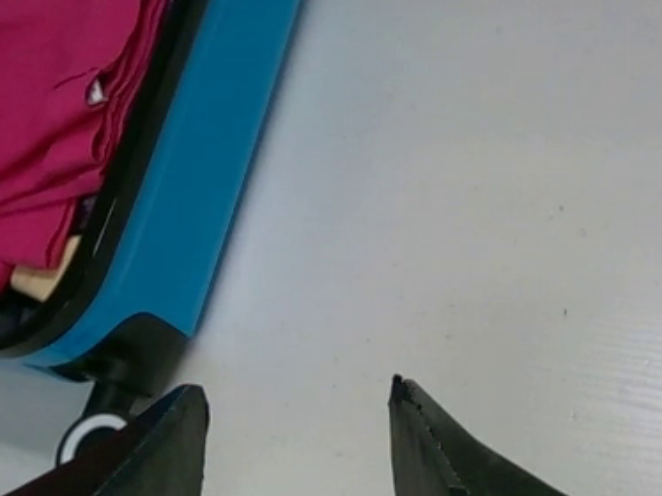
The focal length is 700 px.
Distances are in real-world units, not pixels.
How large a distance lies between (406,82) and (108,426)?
0.277 meters

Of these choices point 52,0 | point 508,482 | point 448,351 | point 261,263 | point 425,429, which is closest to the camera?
point 508,482

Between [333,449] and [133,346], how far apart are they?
127 millimetres

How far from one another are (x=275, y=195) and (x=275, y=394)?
0.447 feet

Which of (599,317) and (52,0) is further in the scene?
(52,0)

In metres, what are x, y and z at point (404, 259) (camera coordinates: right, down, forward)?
(0.042, 0.007, 0.399)

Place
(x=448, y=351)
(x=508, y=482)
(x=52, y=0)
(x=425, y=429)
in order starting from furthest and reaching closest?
(x=52, y=0) → (x=448, y=351) → (x=425, y=429) → (x=508, y=482)

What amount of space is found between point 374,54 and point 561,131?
149 millimetres

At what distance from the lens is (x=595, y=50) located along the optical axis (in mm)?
408

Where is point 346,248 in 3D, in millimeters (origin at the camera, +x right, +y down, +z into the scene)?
(9, 1, 420)

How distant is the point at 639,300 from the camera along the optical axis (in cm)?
33.1

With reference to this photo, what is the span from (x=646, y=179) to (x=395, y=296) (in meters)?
0.142

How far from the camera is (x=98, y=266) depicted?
0.344m

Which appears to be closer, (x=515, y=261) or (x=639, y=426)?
(x=639, y=426)

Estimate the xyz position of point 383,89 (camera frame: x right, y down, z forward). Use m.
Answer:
(0.034, -0.102, 0.466)

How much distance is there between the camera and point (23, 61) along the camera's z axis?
1.728ft

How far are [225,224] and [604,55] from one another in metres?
0.242

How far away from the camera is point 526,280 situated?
1.185 ft

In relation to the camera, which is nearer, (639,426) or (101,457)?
(101,457)

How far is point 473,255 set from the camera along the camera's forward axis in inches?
15.01

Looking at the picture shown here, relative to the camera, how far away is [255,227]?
460mm

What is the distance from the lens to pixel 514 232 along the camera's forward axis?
0.377m

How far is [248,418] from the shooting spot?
15.56 inches
